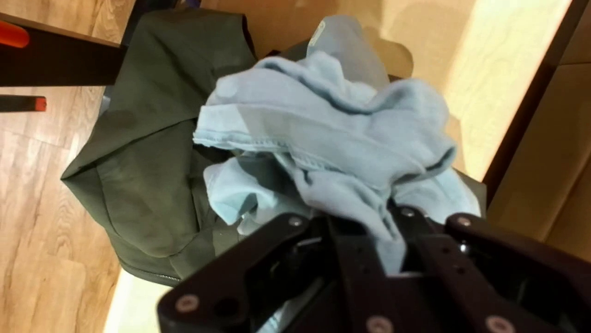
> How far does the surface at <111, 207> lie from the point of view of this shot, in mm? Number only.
415
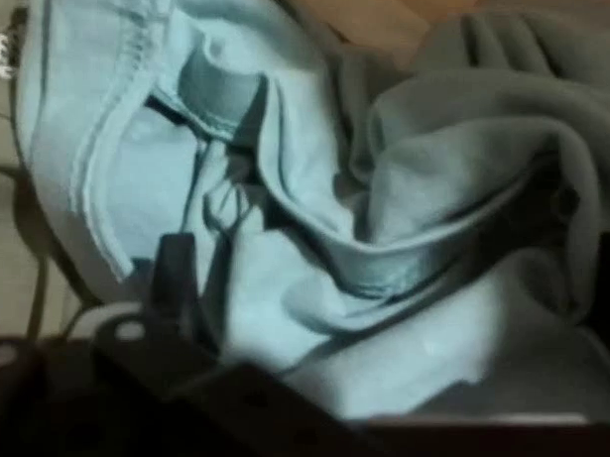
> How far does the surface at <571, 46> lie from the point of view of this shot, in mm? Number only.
210
